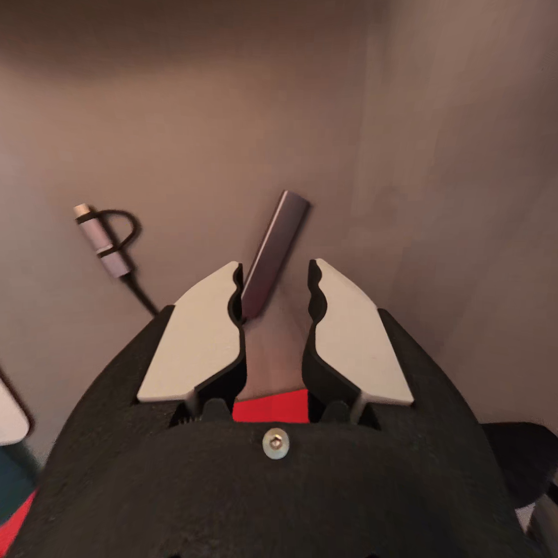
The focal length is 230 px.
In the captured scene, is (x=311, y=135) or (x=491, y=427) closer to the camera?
(x=311, y=135)

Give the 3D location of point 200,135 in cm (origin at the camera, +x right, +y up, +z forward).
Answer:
(-5.4, 10.0, 16.2)

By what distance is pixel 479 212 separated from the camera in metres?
0.182

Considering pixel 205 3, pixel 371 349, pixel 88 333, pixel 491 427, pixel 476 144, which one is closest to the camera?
pixel 371 349

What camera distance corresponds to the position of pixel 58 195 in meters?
0.172

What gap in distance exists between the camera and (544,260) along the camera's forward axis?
0.196 metres

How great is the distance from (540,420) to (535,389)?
0.159 feet

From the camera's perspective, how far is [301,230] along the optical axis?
0.606 feet

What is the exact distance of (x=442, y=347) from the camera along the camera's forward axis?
223 mm

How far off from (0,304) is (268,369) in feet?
0.779

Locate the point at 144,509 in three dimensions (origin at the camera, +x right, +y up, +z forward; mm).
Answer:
(-23, -40, 41)

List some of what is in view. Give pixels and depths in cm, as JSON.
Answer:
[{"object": "red bin", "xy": [271, 404], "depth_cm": 22.0}, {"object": "slim grey hub", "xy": [273, 247], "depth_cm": 18.1}, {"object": "white plate", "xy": [12, 416], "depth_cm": 23.2}]

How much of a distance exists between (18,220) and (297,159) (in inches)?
8.46

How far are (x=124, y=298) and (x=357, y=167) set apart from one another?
0.705ft

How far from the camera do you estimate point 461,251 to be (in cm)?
19.3

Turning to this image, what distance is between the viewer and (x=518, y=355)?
22.8cm

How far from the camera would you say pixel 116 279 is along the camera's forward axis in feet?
0.636

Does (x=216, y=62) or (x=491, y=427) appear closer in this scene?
(x=216, y=62)
